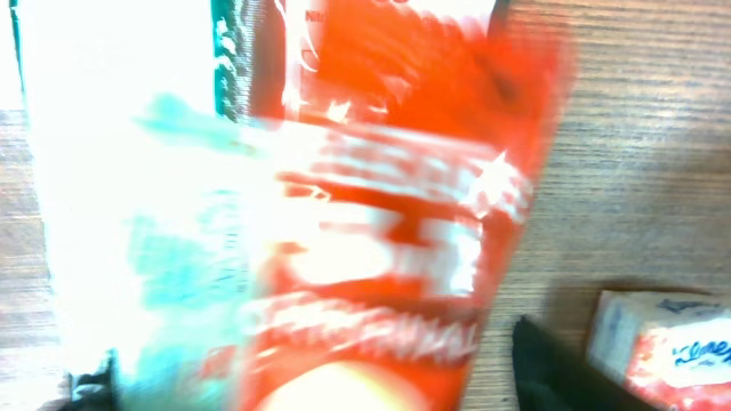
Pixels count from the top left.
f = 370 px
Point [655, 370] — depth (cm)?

12.5

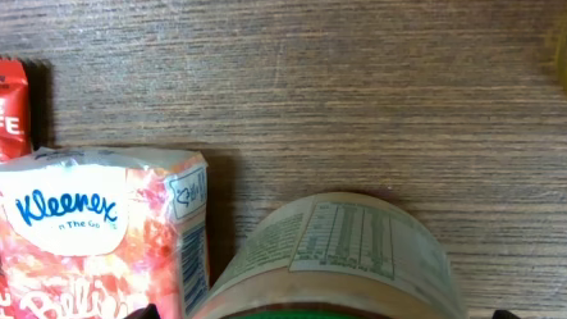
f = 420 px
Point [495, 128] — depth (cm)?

11.0

